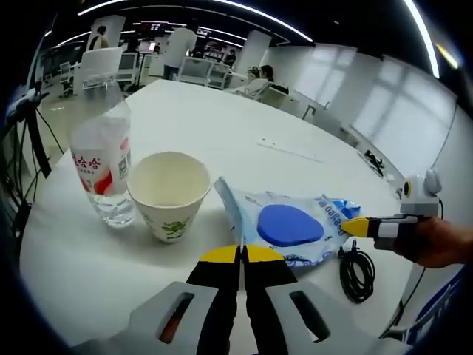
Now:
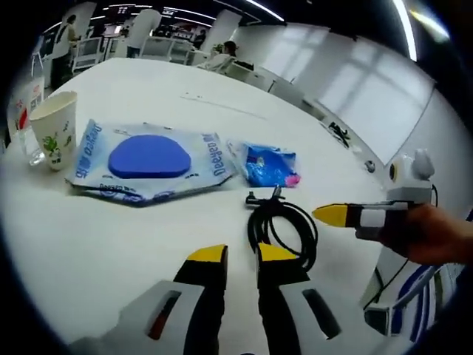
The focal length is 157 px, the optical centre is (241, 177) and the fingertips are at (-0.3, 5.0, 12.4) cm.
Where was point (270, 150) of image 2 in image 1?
[342, 204]
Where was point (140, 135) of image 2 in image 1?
[271, 205]
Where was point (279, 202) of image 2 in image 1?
[356, 251]
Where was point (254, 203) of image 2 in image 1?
[342, 255]
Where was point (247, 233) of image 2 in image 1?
[340, 281]
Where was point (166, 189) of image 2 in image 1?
[322, 252]
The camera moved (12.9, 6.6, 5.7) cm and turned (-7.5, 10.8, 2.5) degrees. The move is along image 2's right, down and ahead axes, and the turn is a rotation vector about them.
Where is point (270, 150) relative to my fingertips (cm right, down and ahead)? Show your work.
Match in image 1: (342, 204)
Lens distortion: too large to triangulate
Depth: about 29.2 cm
Right of the camera = (x - centre x) * depth / focal length = (270 - 241) * 29.2 / 157 = 5.4 cm
Down from the camera = (y - centre y) * depth / focal length = (150 - 177) * 29.2 / 157 = -5.0 cm
From the fingertips = (right, down, depth) - fingertips = (5.4, -5.0, 29.2) - (-0.3, 5.0, 12.4) = (5.7, -10.0, 16.8) cm
Would closing now pinch that exact spot? no
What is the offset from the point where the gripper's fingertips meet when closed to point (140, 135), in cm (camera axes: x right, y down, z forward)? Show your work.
Match in image 1: (271, 205)
Lens distortion: too large to triangulate
Depth: about 18.2 cm
Right of the camera: about -14.2 cm
Down from the camera: about -5.9 cm
From the fingertips = (right, down, depth) - fingertips = (-14.2, -5.9, 18.2) - (-0.3, 5.0, 12.4) = (-13.9, -10.9, 5.8) cm
Would closing now pinch that exact spot? no
